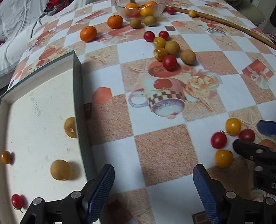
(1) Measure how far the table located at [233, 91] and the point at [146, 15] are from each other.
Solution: roughly 25.0cm
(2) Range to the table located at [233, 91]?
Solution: roughly 18.8cm
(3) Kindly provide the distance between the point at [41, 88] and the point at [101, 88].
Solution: roughly 13.5cm
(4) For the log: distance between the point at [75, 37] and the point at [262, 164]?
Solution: roughly 42.7cm
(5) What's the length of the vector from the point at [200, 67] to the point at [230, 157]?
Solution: roughly 15.2cm
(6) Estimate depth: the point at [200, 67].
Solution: roughly 21.5cm
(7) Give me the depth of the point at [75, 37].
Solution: roughly 30.8cm
